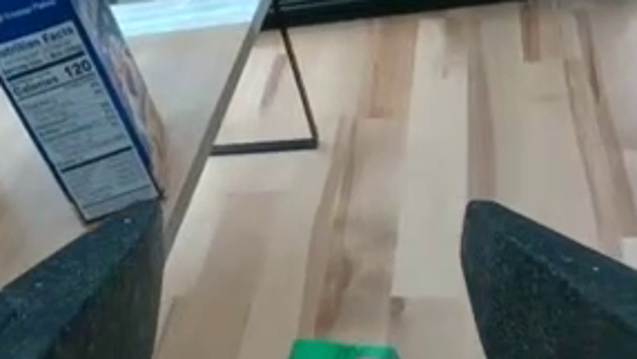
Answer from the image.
1. I'd like to know the distance between the spot at pixel [508, 340] and the spot at pixel [128, 125]. Report lengths in centimetres. No need to be exact. Digits only.
23
2. nearer the camera? the spot at pixel [348, 277] or the spot at pixel [511, 105]
spot at pixel [348, 277]
3. Depth estimate for the spot at pixel [128, 125], please. Report lengths in centimetres. No need to be exact. Digits only.
30
4. What's the camera depth reading for the spot at pixel [199, 308]? Report lengths in centimetres. No need to be exact. Digits only.
47
5. Which is closest to the camera between the spot at pixel [508, 340] and the spot at pixel [139, 18]?
spot at pixel [508, 340]
6. Could you tell me how far apart the spot at pixel [511, 105] and the spot at pixel [199, 308] really are? Report lengths in centimetres. No need to be exact. Digits only.
27
7. The spot at pixel [348, 277] and the spot at pixel [139, 18]: distance? Report lengths in centimetres. No need to be exact. Digits only.
22
8. i need the depth for the spot at pixel [573, 110]
Report lengths in centimetres. No need to be exact. Digits only.
53
